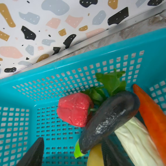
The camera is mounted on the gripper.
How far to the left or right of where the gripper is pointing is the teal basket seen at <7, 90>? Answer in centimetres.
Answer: Best guess: 14.2 centimetres left.
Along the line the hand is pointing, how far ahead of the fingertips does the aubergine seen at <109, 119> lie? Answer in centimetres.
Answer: Roughly 4.1 centimetres.
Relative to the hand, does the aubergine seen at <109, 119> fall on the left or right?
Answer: For the aubergine seen at <109, 119>, it's right.
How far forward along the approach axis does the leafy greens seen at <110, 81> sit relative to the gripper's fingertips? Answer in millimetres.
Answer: 95 millimetres forward.
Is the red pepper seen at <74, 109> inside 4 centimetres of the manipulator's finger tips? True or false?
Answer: False
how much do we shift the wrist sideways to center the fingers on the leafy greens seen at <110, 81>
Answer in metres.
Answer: Should be 0.069 metres right.
